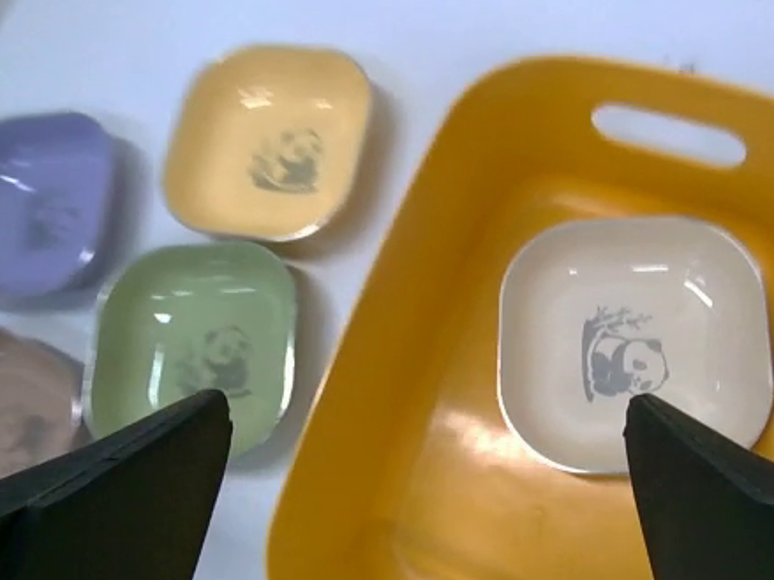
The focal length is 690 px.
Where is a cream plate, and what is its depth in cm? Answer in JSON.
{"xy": [621, 307], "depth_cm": 41.0}
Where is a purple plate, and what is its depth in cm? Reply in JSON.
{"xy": [30, 191], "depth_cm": 53.7}
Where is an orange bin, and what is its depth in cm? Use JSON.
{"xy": [429, 540], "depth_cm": 40.7}
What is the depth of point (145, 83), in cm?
54.7
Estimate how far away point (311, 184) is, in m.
0.486
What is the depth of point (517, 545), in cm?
39.5
